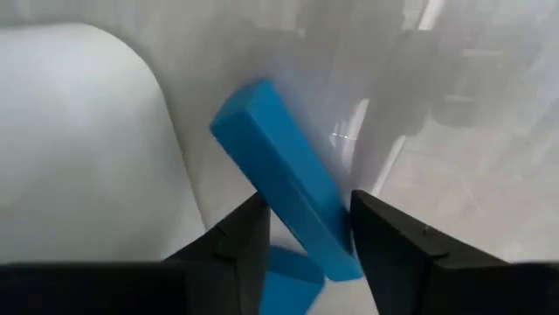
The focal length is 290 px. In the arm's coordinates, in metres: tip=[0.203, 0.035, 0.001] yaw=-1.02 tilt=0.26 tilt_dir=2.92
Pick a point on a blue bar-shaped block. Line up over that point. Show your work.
Blue bar-shaped block: at (284, 162)
Spot straight below the gripper: (307, 207)
Gap right in the image: about -0.007 m
Gap up in the image: about 0.028 m
Image right, in the arm's axes = (cos(yaw), sin(yaw)) = (cos(-1.02), sin(-1.02)) = (0.523, -0.852)
Image up, in the arm's axes = (-sin(yaw), cos(yaw)) = (0.852, 0.523)
Move = gap right * image right + gap up * image up = -0.007 * (0.523, -0.852) + 0.028 * (0.852, 0.523) = (0.020, 0.021) m
Target = tip + move = (0.203, 0.035) + (0.020, 0.021) = (0.223, 0.056) m
Length of the move = sqrt(0.020^2 + 0.021^2) = 0.029 m
Lined up before the move (within 0.02 m)? 0.029 >= 0.02, so no
